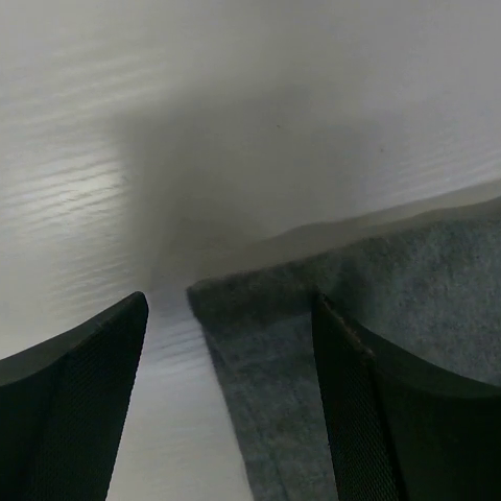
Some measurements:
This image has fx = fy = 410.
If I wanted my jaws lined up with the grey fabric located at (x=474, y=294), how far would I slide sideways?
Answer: Maybe 0.102 meters right.
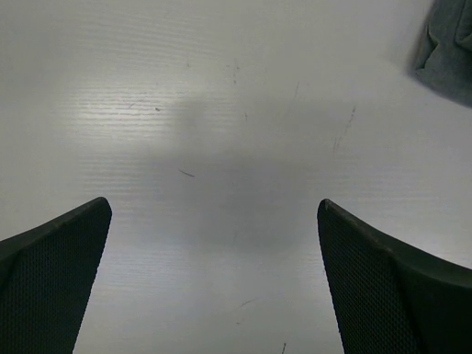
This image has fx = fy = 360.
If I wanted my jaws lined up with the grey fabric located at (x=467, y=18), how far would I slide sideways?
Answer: Maybe 0.205 meters right.
